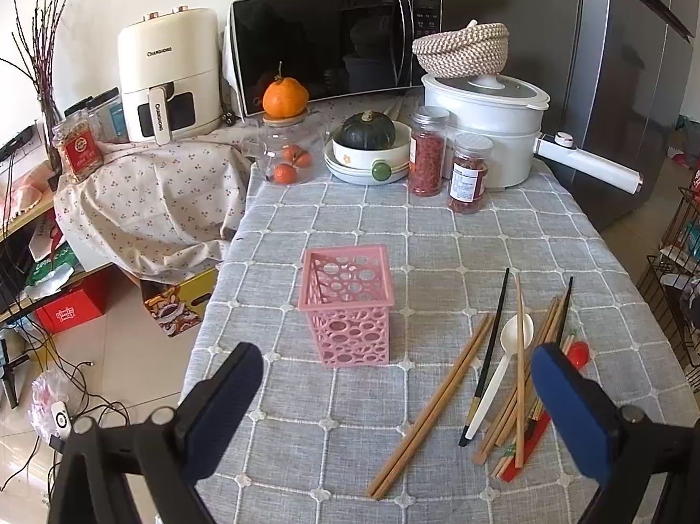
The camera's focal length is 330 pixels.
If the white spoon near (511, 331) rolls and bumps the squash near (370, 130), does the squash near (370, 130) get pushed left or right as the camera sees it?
left
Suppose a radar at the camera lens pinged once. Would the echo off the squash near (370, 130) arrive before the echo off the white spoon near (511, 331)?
no
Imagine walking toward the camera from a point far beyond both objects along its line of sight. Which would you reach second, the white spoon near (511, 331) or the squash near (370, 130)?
the white spoon
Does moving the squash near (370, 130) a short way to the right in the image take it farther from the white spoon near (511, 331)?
no
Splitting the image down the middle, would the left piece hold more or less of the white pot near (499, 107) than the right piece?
less
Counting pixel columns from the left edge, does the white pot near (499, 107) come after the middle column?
yes
